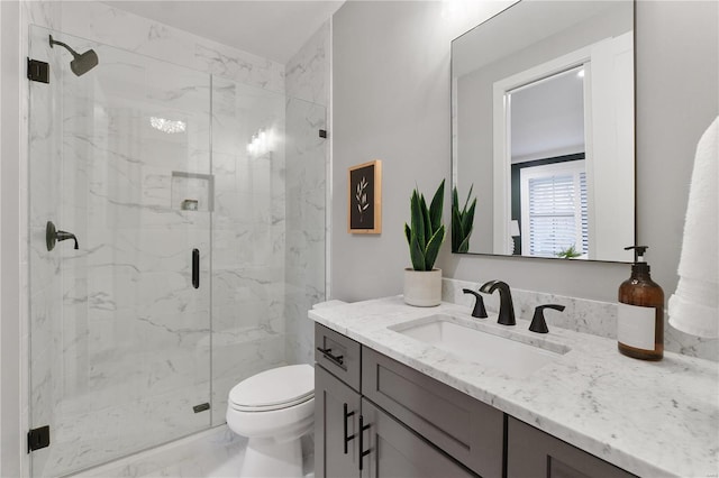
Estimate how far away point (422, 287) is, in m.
1.223
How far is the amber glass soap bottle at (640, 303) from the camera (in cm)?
71.8
